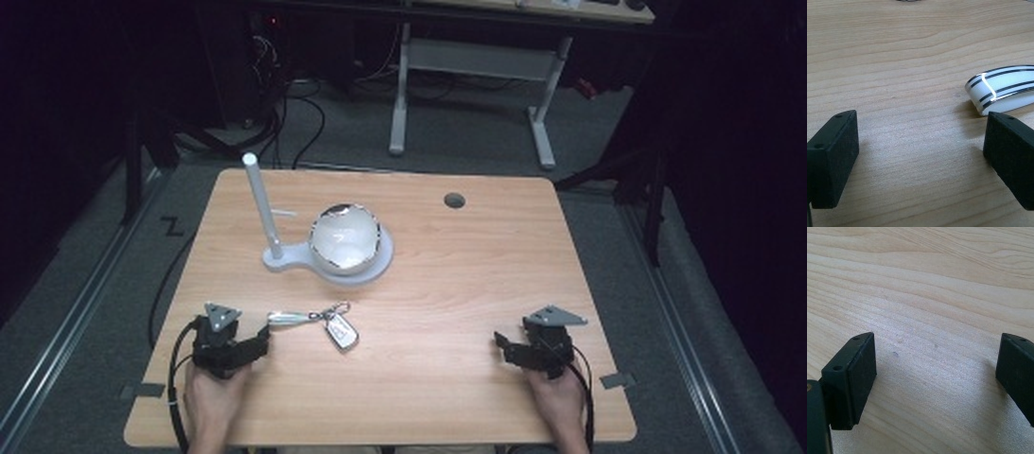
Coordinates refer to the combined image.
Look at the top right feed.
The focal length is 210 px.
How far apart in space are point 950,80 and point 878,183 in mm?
76

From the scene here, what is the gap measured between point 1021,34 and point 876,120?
125 millimetres

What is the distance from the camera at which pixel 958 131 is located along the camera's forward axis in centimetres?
11.4

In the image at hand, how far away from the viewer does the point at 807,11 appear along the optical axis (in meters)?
0.156

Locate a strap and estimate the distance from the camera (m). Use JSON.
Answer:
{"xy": [1025, 85], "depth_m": 0.110}

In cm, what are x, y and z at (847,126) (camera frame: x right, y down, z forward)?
(-2.8, 0.5, 7.7)

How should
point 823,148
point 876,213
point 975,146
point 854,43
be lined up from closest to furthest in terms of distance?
1. point 823,148
2. point 876,213
3. point 975,146
4. point 854,43

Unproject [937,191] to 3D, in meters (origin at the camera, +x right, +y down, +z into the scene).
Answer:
(0.008, 0.037, 0.098)

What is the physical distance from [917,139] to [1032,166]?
2.22 inches

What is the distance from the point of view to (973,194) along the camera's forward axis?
9.9cm

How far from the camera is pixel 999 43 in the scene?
0.151 metres

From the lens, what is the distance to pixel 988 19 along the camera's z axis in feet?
0.541

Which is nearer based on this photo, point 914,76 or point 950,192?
point 950,192

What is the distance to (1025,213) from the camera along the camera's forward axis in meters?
0.097

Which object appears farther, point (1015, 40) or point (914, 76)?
point (1015, 40)

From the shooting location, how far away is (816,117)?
0.111 meters

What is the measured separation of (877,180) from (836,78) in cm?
6.9

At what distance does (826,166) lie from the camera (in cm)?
6.1
